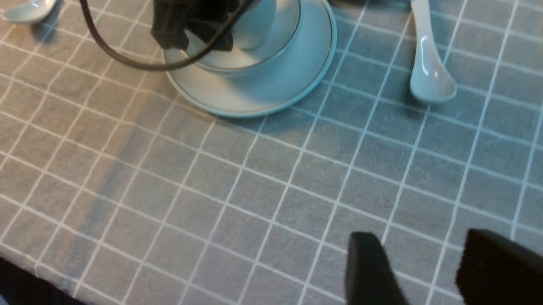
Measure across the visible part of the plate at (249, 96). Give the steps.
Real size ~ 15.9 cm
Edge pixels: (197, 105), (336, 30)
Size in pixels = sqrt((336 - 197)**2 + (105 - 30)**2) = 158 px
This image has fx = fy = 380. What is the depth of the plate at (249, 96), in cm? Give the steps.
Depth = focal length * real size / size in pixels = 380 * 15.9 / 158 = 38.2 cm
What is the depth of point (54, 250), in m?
0.368
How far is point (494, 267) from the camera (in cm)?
9.1
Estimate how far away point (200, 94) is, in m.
0.389
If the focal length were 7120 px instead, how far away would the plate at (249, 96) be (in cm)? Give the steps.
Depth = focal length * real size / size in pixels = 7120 * 15.9 / 158 = 716.5 cm
